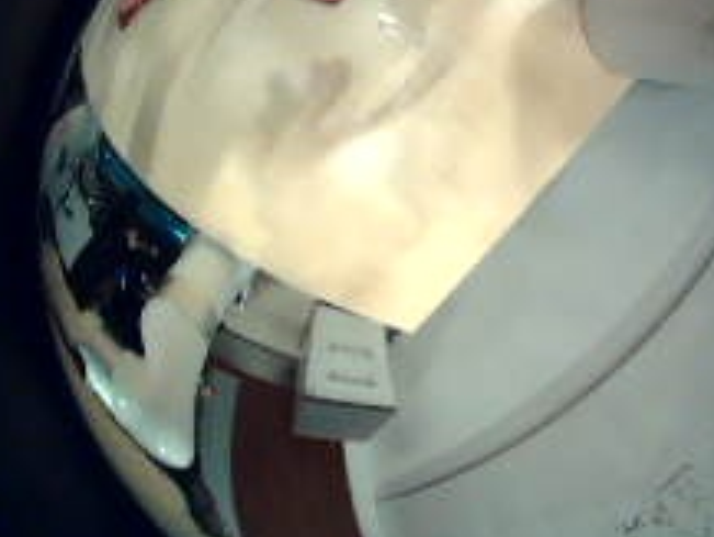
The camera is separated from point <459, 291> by 103 centimetres.
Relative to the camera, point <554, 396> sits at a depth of 52 centimetres.
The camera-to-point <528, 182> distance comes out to 27 centimetres.
